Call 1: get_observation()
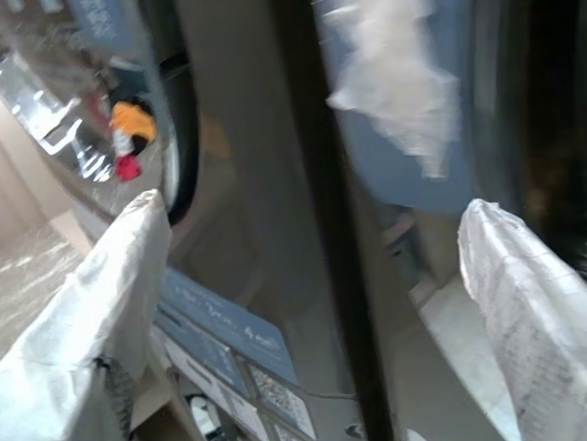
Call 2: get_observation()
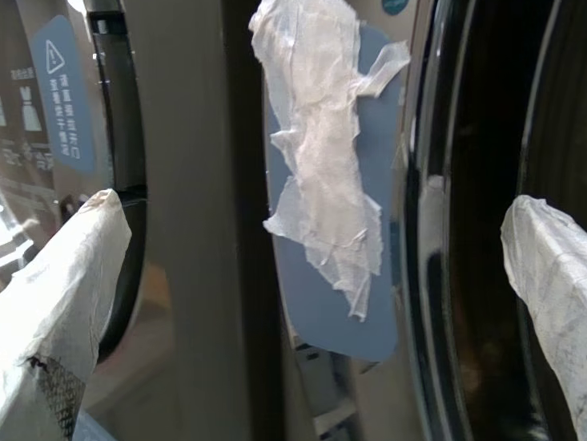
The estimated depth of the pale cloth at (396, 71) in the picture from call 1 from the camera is 6.2 in.
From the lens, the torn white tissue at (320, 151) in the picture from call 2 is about 5.7 in away.
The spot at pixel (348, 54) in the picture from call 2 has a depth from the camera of 5.2 in.
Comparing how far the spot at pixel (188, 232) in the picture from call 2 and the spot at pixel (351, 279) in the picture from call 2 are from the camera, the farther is the spot at pixel (188, 232) in the picture from call 2.
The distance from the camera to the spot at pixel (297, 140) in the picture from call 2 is 6.0 in.
